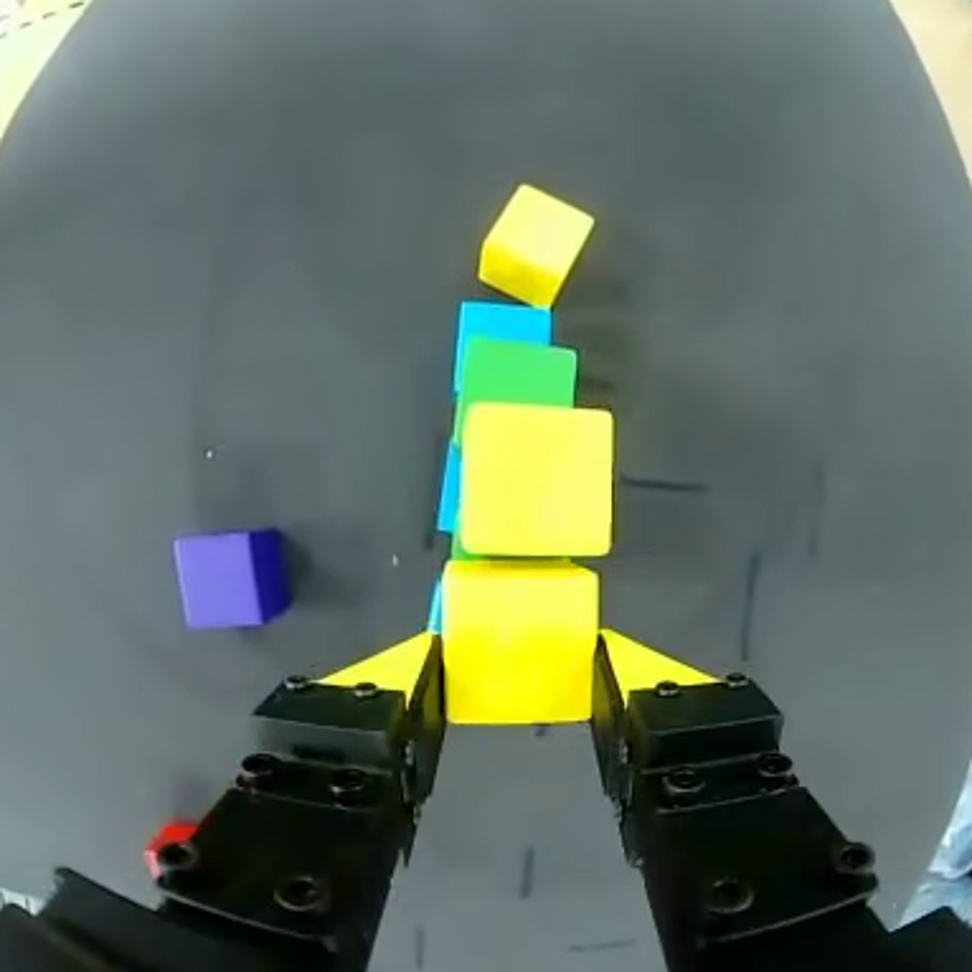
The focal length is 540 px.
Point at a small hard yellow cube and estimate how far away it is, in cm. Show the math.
Location: (516, 615)
Endpoints: (442, 640), (595, 640)
Apparent size = 595 - 442 = 153 px
Physical size ~ 3.0 cm
Depth = focal length * physical size / apparent size = 540 * 3.0 / 153 = 10.6 cm
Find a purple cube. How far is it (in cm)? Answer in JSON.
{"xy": [229, 574], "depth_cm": 14.6}
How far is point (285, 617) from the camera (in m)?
0.175
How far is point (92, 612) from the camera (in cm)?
16.0
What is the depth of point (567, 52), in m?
0.223
